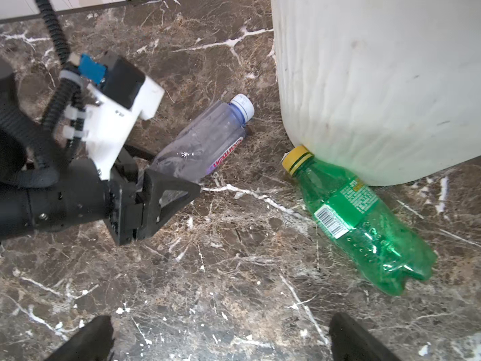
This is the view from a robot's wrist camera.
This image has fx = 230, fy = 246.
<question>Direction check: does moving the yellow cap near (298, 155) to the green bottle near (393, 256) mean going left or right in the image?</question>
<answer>right</answer>
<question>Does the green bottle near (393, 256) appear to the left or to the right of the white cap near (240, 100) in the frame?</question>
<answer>right</answer>
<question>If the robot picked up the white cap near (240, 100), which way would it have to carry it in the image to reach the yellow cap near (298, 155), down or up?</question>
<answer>down</answer>
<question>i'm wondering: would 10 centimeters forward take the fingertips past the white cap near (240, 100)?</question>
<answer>no</answer>
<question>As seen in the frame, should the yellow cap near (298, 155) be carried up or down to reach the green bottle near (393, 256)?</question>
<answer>down</answer>
